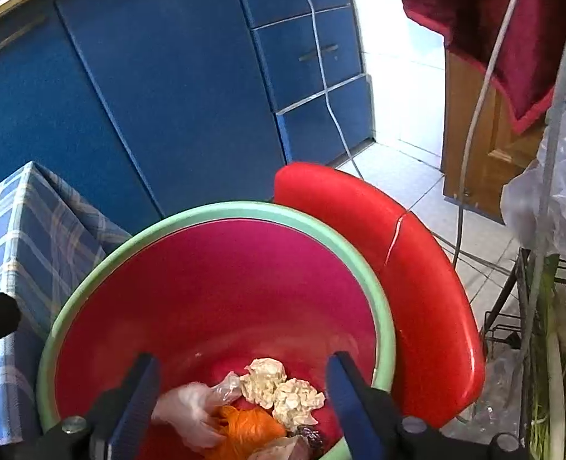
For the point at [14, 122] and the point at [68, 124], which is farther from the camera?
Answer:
The point at [68, 124]
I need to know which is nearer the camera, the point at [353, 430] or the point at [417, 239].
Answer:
The point at [353, 430]
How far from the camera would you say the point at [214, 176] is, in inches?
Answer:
33.1 in
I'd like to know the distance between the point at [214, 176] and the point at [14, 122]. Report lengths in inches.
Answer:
19.5 in
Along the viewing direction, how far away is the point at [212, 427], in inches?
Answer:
13.2 in
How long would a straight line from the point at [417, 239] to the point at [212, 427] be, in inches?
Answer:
11.7 in
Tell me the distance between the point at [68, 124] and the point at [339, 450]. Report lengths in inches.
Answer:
26.5 in
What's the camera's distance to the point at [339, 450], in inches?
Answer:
5.4 in
